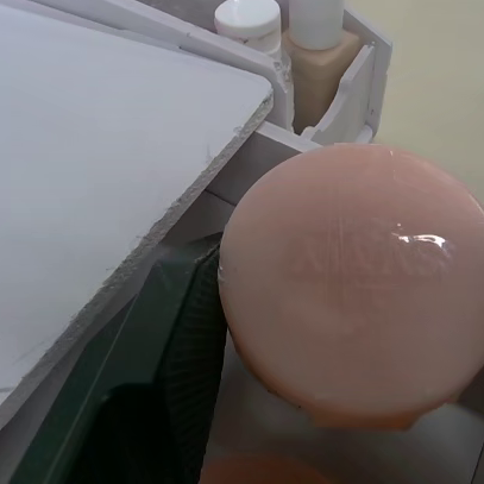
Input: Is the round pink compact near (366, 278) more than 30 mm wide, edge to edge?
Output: Yep.
